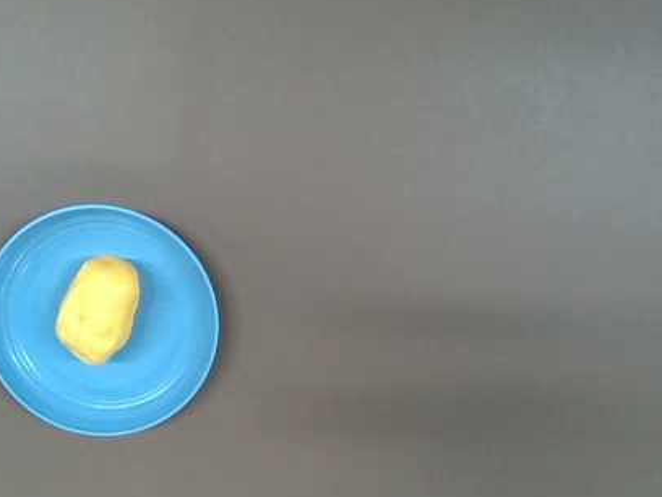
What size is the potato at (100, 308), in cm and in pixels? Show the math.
Physical size: about 8.7 cm
Edges: (77, 356), (125, 260)
Size in pixels = sqrt((125 - 77)^2 + (356 - 260)^2) = 107 px
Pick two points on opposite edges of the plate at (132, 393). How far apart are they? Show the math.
Physical size: about 19.6 cm
Edges: (99, 205), (99, 434)
Size in pixels = 434 - 205 = 229 px
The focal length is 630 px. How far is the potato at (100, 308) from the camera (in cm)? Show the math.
Depth = focal length * physical size / size in pixels = 630 * 8.7 / 107 = 51.2 cm
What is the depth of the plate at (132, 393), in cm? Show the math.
Depth = focal length * physical size / size in pixels = 630 * 19.6 / 229 = 53.9 cm
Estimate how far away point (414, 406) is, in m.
0.56
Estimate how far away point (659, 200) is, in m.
0.52
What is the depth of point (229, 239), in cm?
52.5
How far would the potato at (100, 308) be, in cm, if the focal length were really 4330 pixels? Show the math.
Depth = focal length * physical size / size in pixels = 4330 * 8.7 / 107 = 352.1 cm
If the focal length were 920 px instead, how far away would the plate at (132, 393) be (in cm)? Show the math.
Depth = focal length * physical size / size in pixels = 920 * 19.6 / 229 = 78.7 cm
